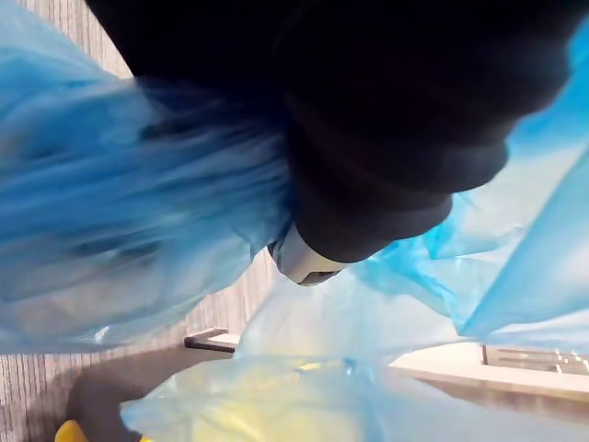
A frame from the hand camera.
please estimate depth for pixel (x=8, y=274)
Relative to the camera, pixel (x=8, y=274) sits at a depth of 9.3 cm.
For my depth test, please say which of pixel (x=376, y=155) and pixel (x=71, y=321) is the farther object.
Between pixel (x=376, y=155) and pixel (x=71, y=321), the more distant from the lens is pixel (x=71, y=321).
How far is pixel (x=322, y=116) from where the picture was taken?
From the look of it, pixel (x=322, y=116) is 6.8 cm from the camera.
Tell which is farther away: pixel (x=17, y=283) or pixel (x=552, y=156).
Of pixel (x=17, y=283) and pixel (x=552, y=156), the more distant from the viewpoint is pixel (x=552, y=156).
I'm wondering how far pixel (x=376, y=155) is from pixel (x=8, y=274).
The real-world distance between pixel (x=8, y=274) and pixel (x=376, y=155) is approximately 12.5 cm.
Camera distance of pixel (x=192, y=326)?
The distance between the lens and pixel (x=192, y=326) is 79.4 cm.
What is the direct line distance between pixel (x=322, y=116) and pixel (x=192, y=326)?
The straight-line distance between pixel (x=322, y=116) and pixel (x=192, y=326) is 84.9 cm.
